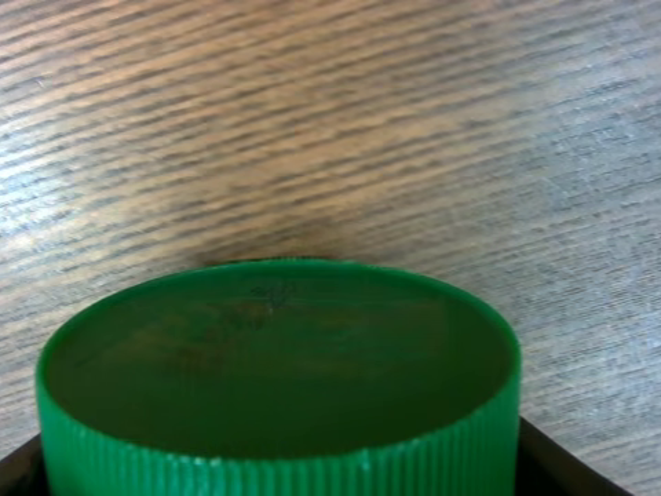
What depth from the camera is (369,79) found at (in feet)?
0.313

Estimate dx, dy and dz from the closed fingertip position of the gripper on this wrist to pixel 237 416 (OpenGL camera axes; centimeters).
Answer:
(-0.3, 1.3, 3.9)

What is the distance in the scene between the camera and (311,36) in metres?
0.092

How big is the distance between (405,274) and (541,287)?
4.4cm

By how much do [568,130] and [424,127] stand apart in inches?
1.29

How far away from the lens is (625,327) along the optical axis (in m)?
0.117

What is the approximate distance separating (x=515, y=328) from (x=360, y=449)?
0.074m

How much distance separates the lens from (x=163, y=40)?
0.289 ft

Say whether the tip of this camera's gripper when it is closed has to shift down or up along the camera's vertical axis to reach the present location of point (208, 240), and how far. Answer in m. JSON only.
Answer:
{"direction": "up", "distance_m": 0.036}

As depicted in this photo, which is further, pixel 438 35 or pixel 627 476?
pixel 627 476

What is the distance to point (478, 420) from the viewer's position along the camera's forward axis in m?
0.056

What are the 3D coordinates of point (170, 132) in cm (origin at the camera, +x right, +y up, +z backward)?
(-3.4, 2.4, -9.2)

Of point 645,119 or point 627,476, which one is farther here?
point 627,476

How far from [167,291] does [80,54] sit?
2.03 inches

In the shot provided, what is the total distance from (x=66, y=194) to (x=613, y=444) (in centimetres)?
15.0

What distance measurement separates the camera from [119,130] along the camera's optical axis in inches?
3.56

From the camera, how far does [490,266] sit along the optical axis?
0.355 feet

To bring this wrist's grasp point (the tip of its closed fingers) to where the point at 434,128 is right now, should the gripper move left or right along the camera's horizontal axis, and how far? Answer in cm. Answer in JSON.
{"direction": "right", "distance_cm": 3.1}

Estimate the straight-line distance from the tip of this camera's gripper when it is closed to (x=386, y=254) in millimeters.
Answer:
40

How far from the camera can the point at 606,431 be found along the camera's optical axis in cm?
12.3

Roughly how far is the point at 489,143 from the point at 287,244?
5.0 centimetres

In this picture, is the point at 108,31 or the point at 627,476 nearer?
the point at 108,31

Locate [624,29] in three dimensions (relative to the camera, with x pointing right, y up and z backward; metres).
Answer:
(0.063, 0.047, -0.100)

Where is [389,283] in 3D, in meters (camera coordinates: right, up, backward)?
(0.011, -0.007, -0.085)

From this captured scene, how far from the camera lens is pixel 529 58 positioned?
3.89 inches
